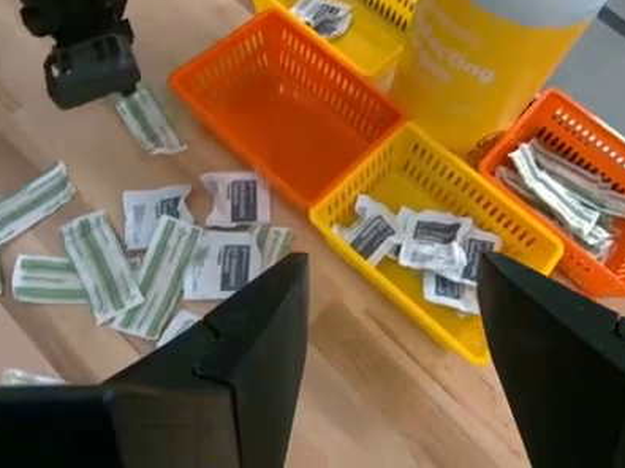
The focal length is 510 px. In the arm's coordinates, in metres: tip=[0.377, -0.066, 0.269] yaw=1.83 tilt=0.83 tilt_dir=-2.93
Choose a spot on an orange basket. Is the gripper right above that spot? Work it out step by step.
Orange basket: pixel (556, 120)
Spot straight below the gripper: (344, 388)
Error right in the image ≈ 0.178 m
Error up in the image ≈ 0.215 m
Image right, in the arm's axes = (cos(yaw), sin(yaw)) = (cos(1.83), sin(1.83)) = (-0.256, 0.967)
Image up, in the arm's axes = (-sin(yaw), cos(yaw)) = (-0.967, -0.256)
Move = error right × image right + error up × image up = 0.178 × (-0.256, 0.967) + 0.215 × (-0.967, -0.256) = (-0.253, 0.117) m
Goal = tip + move = (0.377, -0.066) + (-0.253, 0.117) = (0.124, 0.051) m
Length of the move = √((-0.253)² + 0.117²) = 0.279 m
Lined up (within 0.02 m)? 0.279 ≥ 0.02, so no
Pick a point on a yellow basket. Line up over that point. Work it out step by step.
Yellow basket: pixel (412, 174)
Spot straight below the gripper: (344, 388)
Error right in the image ≈ 0.053 m
Error up in the image ≈ 0.166 m
Image right, in the arm's axes = (cos(yaw), sin(yaw)) = (cos(1.83), sin(1.83)) = (-0.256, 0.967)
Image up, in the arm's axes = (-sin(yaw), cos(yaw)) = (-0.967, -0.256)
Move = error right × image right + error up × image up = 0.053 × (-0.256, 0.967) + 0.166 × (-0.967, -0.256) = (-0.174, 0.009) m
Goal = tip + move = (0.377, -0.066) + (-0.174, 0.009) = (0.203, -0.057) m
Length of the move = √((-0.174)² + 0.009²) = 0.174 m
Already lined up (within 0.02 m)? 0.174 ≥ 0.02, so no
